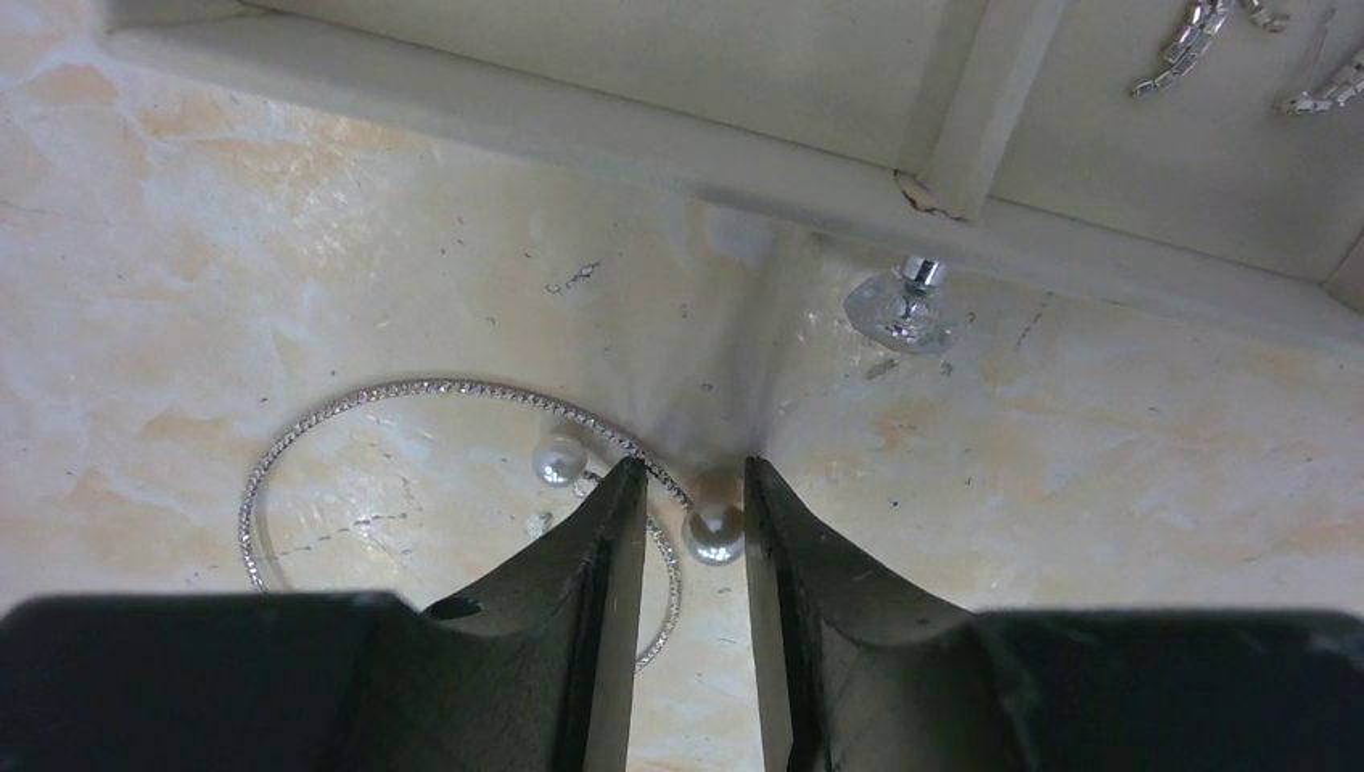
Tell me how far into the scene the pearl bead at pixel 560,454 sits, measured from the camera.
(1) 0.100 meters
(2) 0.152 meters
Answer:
(2) 0.152 meters
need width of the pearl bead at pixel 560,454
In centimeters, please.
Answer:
1.2 centimeters
